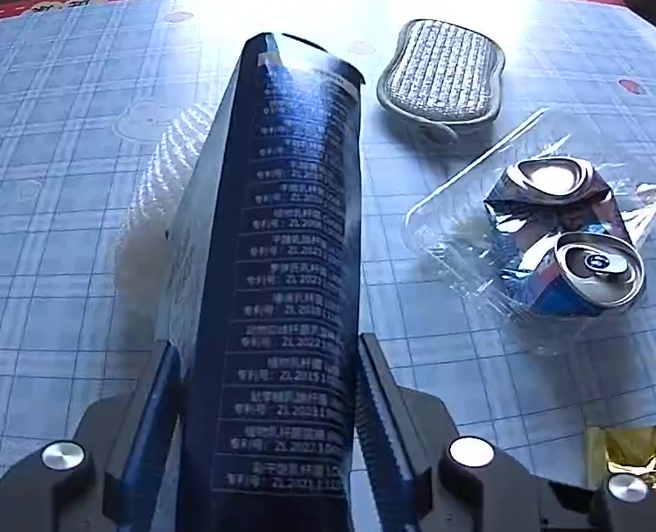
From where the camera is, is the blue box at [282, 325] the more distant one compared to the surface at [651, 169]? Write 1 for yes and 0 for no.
0
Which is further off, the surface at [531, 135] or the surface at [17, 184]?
the surface at [531, 135]
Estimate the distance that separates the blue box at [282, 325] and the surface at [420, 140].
29.7 centimetres
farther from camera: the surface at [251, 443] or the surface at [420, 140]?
the surface at [420, 140]
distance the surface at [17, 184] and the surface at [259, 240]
30.0 centimetres
